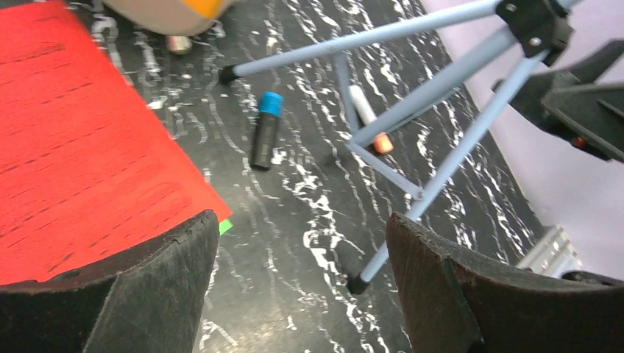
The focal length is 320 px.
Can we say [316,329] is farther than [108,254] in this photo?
Yes

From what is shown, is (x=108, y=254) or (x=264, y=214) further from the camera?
(x=264, y=214)

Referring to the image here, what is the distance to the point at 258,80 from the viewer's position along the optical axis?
432 mm

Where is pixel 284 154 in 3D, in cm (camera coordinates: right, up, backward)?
(-2.8, 3.2, -41.4)

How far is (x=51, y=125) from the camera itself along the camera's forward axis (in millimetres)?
297

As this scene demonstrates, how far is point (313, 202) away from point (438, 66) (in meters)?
0.470

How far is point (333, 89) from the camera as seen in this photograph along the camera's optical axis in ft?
1.629

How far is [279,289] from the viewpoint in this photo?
0.353 metres

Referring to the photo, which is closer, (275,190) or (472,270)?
(472,270)

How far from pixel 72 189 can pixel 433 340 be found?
0.321m

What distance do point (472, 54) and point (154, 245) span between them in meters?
0.296

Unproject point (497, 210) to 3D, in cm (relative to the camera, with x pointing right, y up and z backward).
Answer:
(36.9, -6.0, -60.9)

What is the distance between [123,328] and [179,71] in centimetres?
36.5

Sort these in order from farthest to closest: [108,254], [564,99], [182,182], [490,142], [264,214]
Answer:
[490,142], [264,214], [182,182], [108,254], [564,99]

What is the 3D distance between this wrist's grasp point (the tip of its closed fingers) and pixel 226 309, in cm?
21.9

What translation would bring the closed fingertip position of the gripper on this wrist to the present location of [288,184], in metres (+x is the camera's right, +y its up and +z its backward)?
(-0.020, 0.011, -0.252)

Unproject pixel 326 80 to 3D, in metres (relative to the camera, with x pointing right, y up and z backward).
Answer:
(0.031, 0.155, -0.496)

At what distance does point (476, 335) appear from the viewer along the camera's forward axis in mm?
70

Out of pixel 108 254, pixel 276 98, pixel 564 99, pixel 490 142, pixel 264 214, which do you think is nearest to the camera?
pixel 564 99

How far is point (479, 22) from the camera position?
27.33 inches

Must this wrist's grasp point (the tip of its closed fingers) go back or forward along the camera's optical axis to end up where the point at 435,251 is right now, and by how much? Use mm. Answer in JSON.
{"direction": "back", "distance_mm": 57}

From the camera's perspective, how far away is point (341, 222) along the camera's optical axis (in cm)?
42.2

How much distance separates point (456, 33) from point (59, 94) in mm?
778

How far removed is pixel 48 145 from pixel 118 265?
0.939ft

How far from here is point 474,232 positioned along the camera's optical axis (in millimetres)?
553

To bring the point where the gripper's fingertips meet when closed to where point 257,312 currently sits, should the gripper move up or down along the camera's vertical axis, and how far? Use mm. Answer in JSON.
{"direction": "down", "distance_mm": 122}

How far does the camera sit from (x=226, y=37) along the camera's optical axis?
43.0 centimetres
